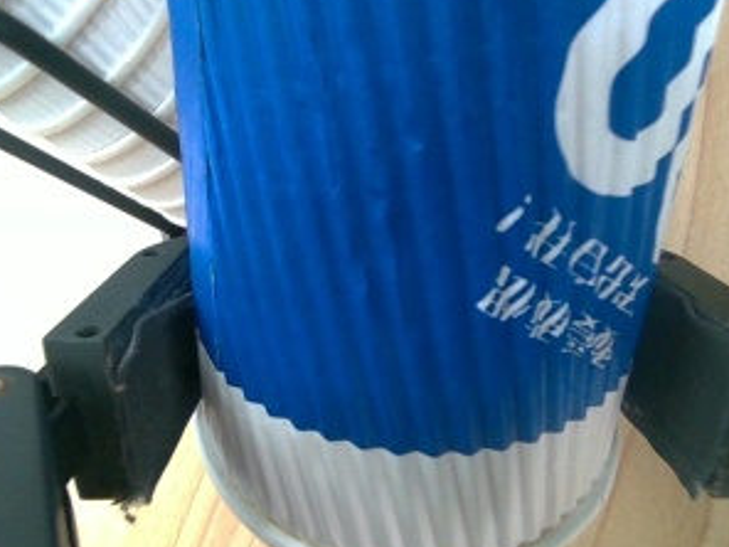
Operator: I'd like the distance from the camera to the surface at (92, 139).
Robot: about 14.9 cm
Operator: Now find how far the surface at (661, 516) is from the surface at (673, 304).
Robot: about 7.1 cm
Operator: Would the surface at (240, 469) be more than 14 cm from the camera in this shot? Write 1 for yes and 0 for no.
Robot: 0
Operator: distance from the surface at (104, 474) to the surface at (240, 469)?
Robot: about 1.6 cm
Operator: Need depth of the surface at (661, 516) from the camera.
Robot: about 11.7 cm
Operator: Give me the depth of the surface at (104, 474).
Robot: about 6.3 cm
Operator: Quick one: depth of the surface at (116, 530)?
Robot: about 19.8 cm
